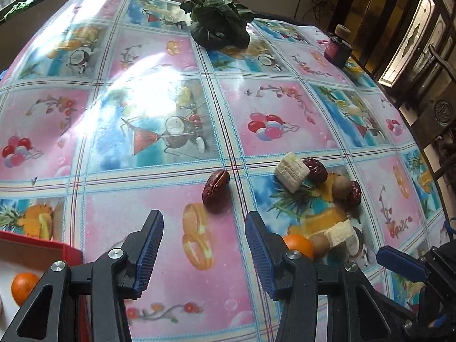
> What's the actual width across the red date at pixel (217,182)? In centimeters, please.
Approximately 1.6 cm
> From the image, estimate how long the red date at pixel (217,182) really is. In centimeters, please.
Approximately 3.2 cm
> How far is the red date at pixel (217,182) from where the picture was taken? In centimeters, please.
Approximately 16.0 cm
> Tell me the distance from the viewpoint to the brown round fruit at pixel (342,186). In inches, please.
Approximately 6.4 in
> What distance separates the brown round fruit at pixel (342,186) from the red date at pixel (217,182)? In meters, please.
Approximately 0.123 m
